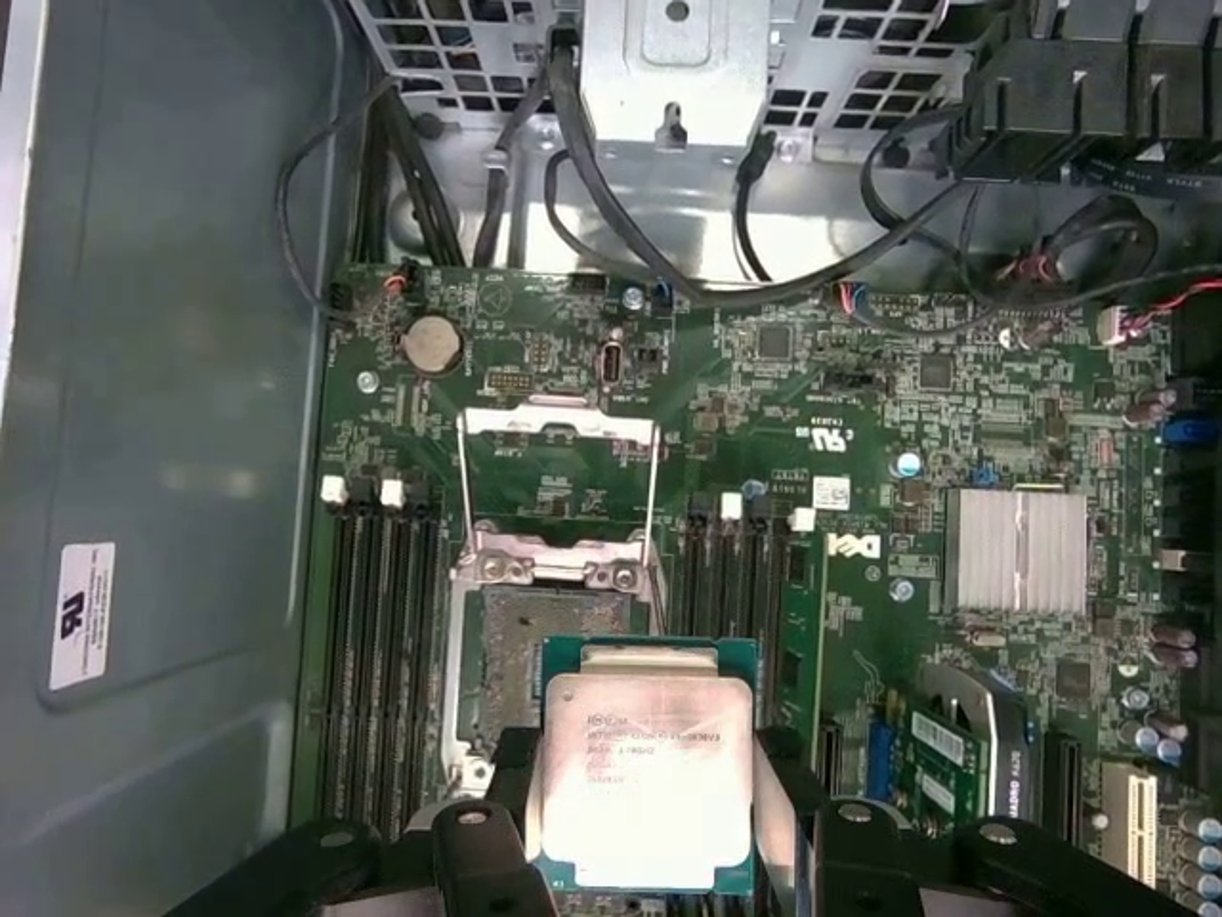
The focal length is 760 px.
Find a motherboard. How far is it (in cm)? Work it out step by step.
Location: (575, 453)
Opposite edges: (312, 541), (1159, 604)
Apparent size = sqrt((1159 - 312)**2 + (604 - 541)**2) = 849 px
Actual size ~ 30.0 cm
Distance from the camera = focal length * actual size / apparent size = 760 * 30.0 / 849 = 26.9 cm
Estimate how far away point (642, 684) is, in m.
0.155
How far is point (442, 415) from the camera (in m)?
0.273
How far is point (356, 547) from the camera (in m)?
0.269
